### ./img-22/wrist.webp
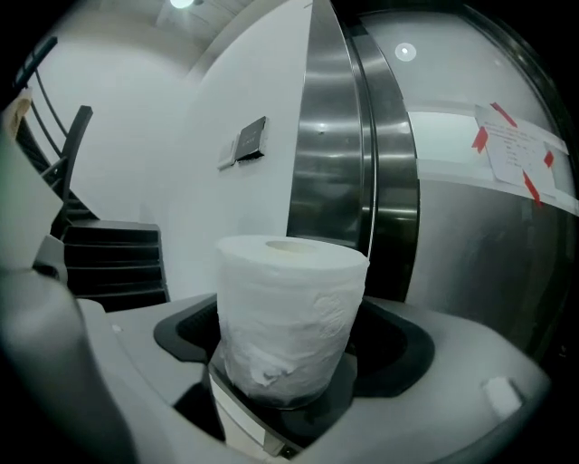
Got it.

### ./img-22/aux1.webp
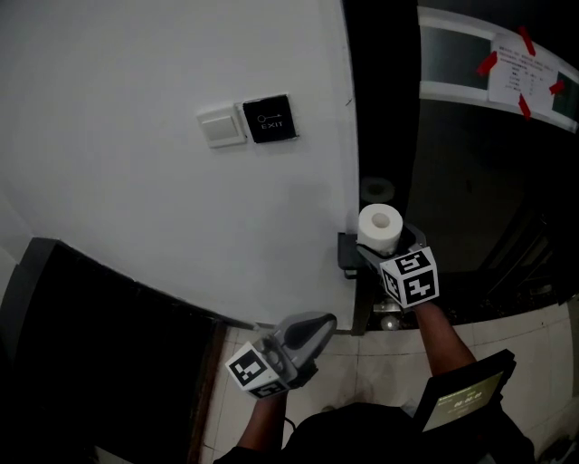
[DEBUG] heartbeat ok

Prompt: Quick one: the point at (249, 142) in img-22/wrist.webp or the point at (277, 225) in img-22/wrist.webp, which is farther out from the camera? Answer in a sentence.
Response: Comparing the point at (277, 225) in img-22/wrist.webp with the point at (249, 142) in img-22/wrist.webp, the object at greater depth is the point at (249, 142) in img-22/wrist.webp.

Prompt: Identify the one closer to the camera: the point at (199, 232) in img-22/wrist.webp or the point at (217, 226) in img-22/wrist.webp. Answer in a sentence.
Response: Between the point at (199, 232) in img-22/wrist.webp and the point at (217, 226) in img-22/wrist.webp, the lens is nearest to the point at (217, 226) in img-22/wrist.webp.

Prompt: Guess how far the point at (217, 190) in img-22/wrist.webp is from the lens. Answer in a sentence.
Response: The distance between the lens and the point at (217, 190) in img-22/wrist.webp is 35.9 centimetres.

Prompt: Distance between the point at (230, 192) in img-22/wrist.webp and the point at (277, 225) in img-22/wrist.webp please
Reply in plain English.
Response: Straight-line distance, the point at (230, 192) in img-22/wrist.webp to the point at (277, 225) in img-22/wrist.webp: 17.8 centimetres.

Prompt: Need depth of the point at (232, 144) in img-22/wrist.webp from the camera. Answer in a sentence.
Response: From the lens, the point at (232, 144) in img-22/wrist.webp is about 31.6 centimetres away.

